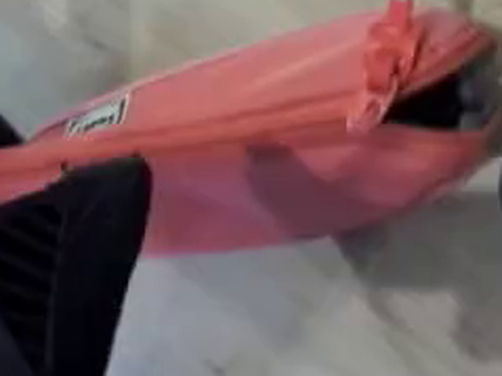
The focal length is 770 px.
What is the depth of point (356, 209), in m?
0.285
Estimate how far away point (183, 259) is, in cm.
38.1
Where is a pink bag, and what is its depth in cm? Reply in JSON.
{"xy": [309, 131], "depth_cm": 26.5}
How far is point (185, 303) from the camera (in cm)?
38.2
